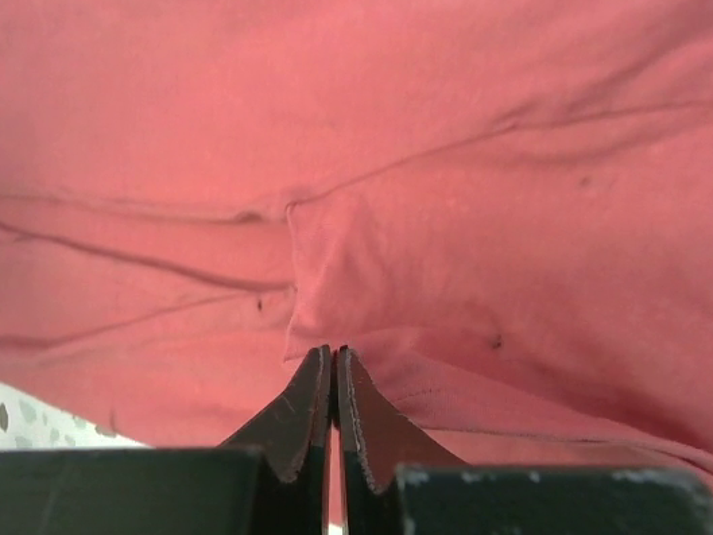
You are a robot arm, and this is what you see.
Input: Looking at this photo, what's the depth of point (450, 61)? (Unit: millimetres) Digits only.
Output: 185
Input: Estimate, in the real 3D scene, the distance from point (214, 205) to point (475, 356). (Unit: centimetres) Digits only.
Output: 14.0
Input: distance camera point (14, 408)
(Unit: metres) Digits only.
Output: 0.354
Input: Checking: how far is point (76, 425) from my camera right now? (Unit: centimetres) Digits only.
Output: 32.3
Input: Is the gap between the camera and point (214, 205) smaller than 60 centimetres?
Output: Yep.
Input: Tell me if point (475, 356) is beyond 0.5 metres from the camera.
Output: Nope.
